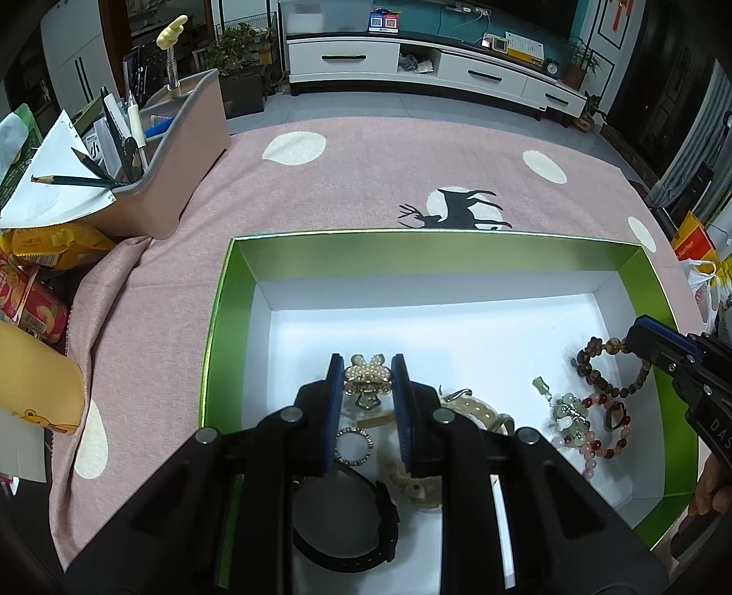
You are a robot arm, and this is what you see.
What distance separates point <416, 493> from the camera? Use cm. 9.9 cm
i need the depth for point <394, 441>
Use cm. 13.9 cm
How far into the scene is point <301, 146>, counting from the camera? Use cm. 27.4 cm
